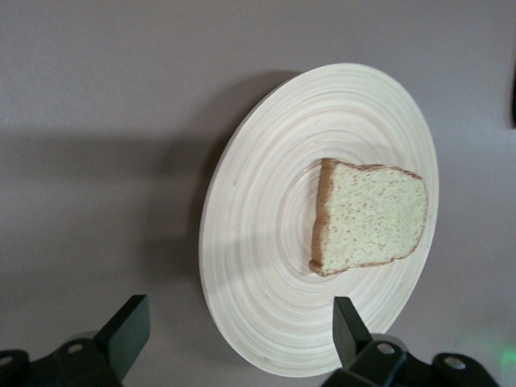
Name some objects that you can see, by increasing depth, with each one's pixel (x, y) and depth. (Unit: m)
1. white round plate: [262, 295], 0.290 m
2. bread slice: [368, 215], 0.332 m

